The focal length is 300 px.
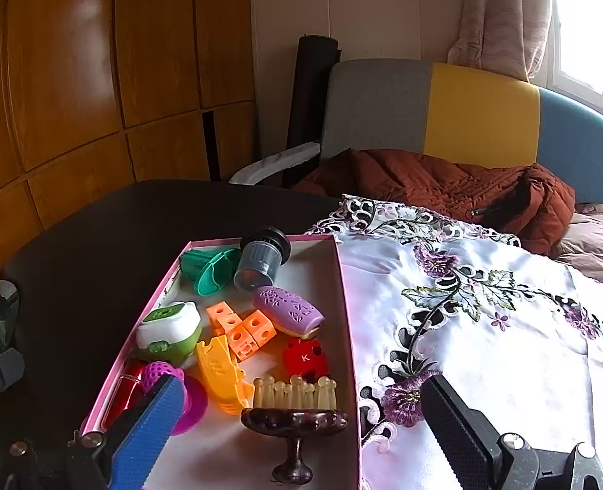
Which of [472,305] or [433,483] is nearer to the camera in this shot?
[433,483]

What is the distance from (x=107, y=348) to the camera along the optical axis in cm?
25.4

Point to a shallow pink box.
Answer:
(349, 320)

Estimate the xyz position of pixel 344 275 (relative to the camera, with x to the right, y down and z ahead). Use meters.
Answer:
(0.049, 0.035, 0.338)

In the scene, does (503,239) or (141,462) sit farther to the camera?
(503,239)

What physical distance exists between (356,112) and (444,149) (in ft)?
1.101

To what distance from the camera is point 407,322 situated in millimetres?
281

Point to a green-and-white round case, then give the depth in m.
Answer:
(167,332), 0.206 m

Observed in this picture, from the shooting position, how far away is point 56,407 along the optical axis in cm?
18.4

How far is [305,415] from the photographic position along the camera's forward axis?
13.5 cm

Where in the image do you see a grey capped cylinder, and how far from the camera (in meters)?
[258,264], 0.295 meters

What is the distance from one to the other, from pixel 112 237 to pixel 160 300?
0.298 metres

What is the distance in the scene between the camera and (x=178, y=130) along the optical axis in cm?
107.3

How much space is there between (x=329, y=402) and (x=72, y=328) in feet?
1.079

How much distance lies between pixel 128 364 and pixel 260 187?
482 millimetres

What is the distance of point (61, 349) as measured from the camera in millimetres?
251

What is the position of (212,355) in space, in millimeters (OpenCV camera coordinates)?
(-69, 83, 210)

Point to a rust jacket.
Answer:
[450, 184]

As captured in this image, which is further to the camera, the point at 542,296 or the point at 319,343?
the point at 542,296

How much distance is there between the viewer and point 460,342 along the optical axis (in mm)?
242

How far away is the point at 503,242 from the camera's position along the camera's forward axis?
0.437m
